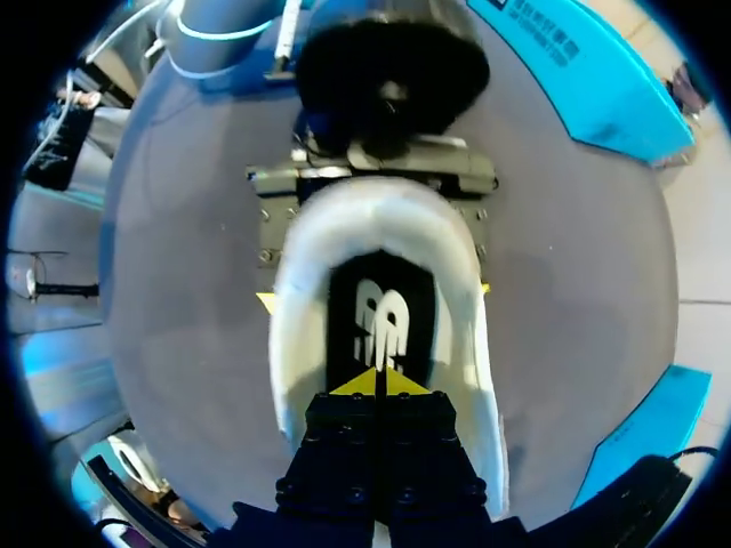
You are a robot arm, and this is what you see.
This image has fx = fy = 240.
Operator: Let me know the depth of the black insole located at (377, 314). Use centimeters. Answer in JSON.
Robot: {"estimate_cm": 12.4}
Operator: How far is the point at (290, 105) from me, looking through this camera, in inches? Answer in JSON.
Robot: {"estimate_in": 6.5}
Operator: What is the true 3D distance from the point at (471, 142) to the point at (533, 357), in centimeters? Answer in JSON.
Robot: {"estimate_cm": 19.1}
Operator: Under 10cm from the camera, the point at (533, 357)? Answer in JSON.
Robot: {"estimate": false}
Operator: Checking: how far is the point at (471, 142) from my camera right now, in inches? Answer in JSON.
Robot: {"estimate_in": 6.7}
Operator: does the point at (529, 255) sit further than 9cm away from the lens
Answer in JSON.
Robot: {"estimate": true}
